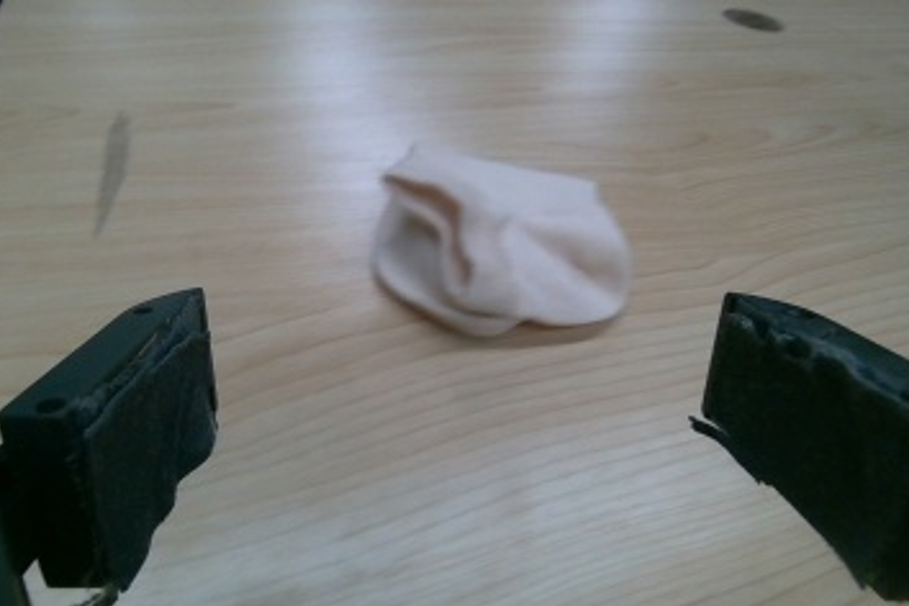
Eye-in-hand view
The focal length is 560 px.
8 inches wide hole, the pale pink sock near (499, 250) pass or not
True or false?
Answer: true
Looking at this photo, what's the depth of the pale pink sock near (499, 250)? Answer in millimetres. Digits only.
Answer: 188
